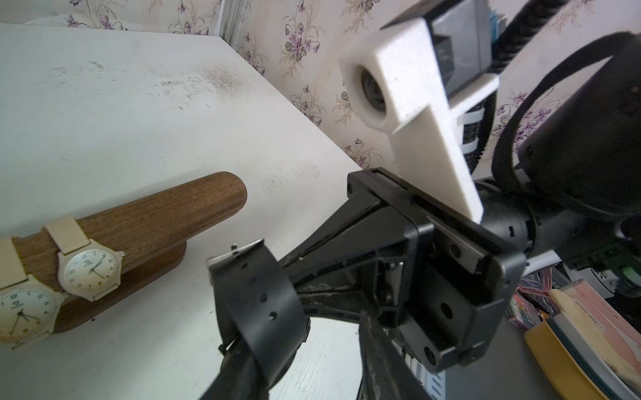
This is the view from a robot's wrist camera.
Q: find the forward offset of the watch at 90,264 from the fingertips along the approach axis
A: 2.3 inches
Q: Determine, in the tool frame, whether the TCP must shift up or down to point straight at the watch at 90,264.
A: down
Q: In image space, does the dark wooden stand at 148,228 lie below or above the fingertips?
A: above
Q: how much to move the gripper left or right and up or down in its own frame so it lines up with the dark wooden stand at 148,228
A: 5.8 inches to the left and 0.9 inches down
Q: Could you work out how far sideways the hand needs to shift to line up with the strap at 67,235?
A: 6.9 inches to the left
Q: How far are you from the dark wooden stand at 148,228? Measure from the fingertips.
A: 7.1 inches
